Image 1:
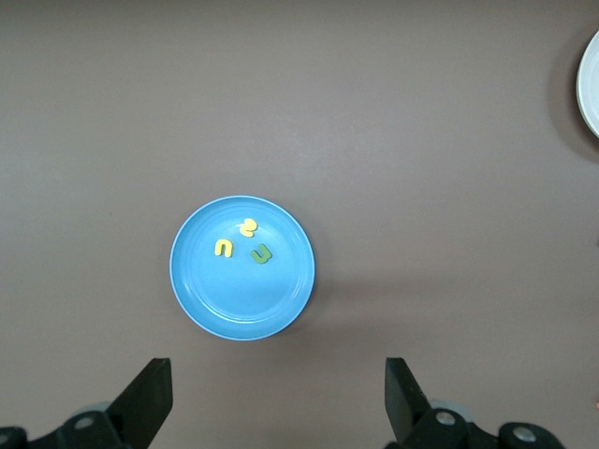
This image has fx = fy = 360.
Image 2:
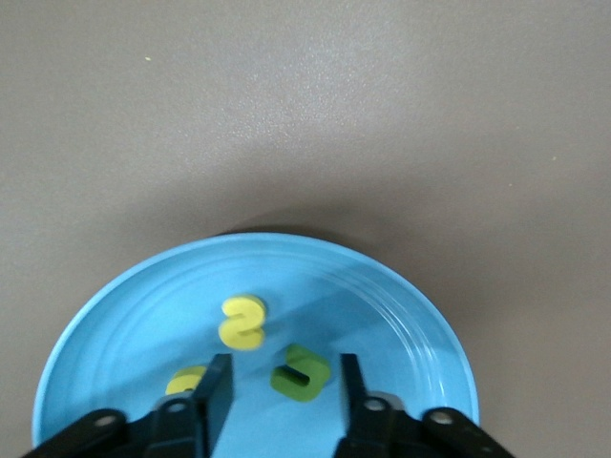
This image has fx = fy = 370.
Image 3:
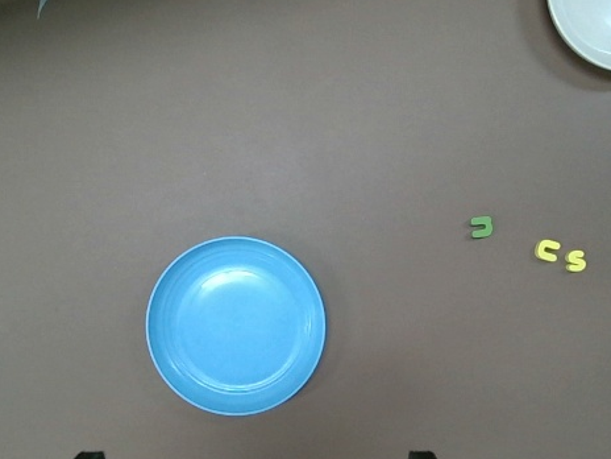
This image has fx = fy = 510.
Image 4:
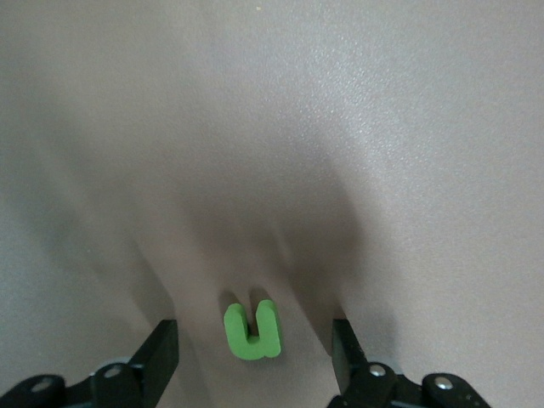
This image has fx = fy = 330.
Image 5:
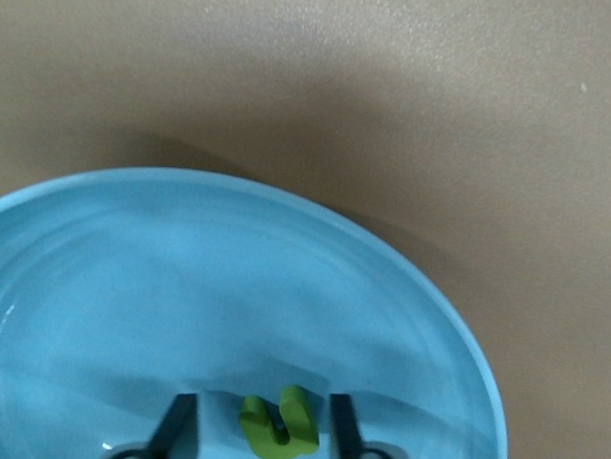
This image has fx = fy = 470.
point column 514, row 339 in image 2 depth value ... 19.0 cm
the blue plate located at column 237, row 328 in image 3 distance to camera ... 57.2 cm
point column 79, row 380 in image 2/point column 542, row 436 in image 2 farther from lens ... point column 542, row 436 in image 2
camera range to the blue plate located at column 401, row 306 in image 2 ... 16.5 cm
